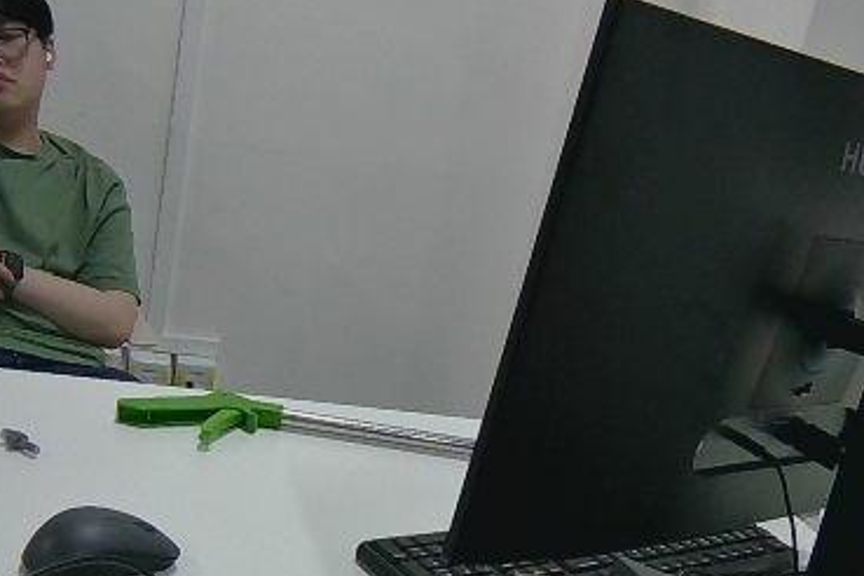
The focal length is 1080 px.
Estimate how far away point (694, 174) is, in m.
0.585
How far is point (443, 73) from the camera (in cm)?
234.2
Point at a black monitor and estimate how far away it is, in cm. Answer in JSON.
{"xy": [752, 186], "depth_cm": 61.7}
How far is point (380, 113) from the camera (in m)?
2.332
